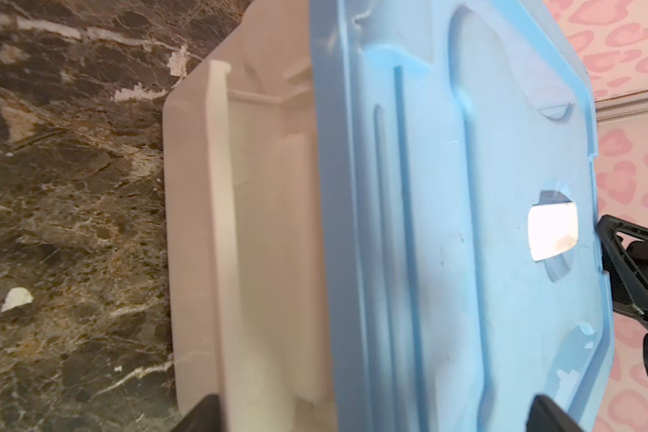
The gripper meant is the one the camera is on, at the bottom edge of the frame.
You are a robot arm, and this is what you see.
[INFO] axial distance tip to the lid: 6.3 centimetres
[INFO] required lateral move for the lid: Right
